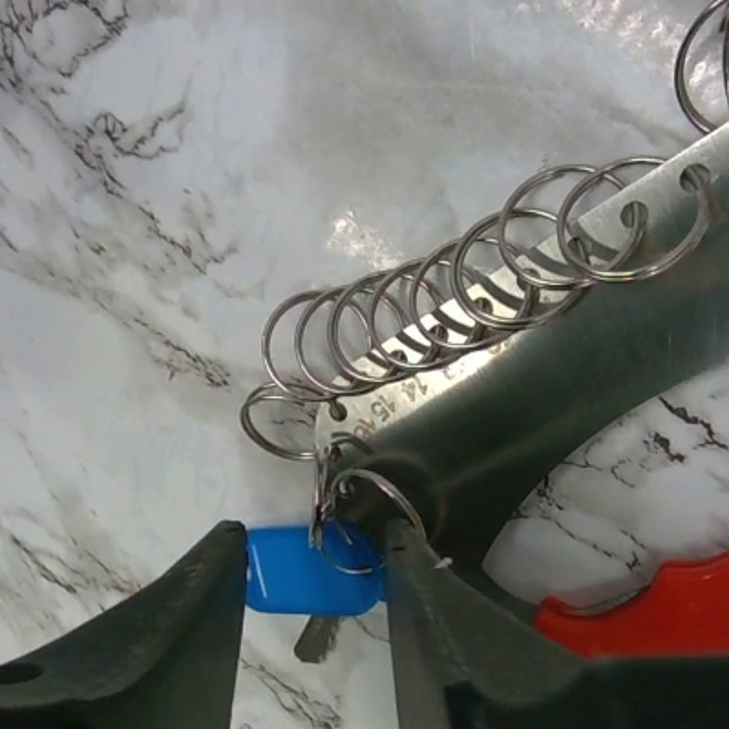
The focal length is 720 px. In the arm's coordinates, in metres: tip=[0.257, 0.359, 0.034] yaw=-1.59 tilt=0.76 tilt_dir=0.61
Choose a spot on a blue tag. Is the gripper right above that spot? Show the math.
Blue tag: at (307, 569)
Where the gripper would land: (345, 514)
Offset right in the picture ≈ -0.011 m
Offset up in the picture ≈ -0.015 m
Picture right, in the arm's axes = (cos(yaw), sin(yaw)) = (cos(-1.59), sin(-1.59)) = (-0.019, -1.000)
Picture up, in the arm's axes = (-sin(yaw), cos(yaw)) = (1.000, -0.019)
Move = offset right * picture right + offset up * picture up = -0.011 * (-0.019, -1.000) + (-0.015) * (1.000, -0.019) = (-0.015, 0.011) m
Goal = tip + move = (0.257, 0.359) + (-0.015, 0.011) = (0.242, 0.370) m
Length of the move = sqrt((-0.015)^2 + 0.011^2) = 0.019 m
Lined up (within 0.02 m)? 0.019 < 0.02, so yes
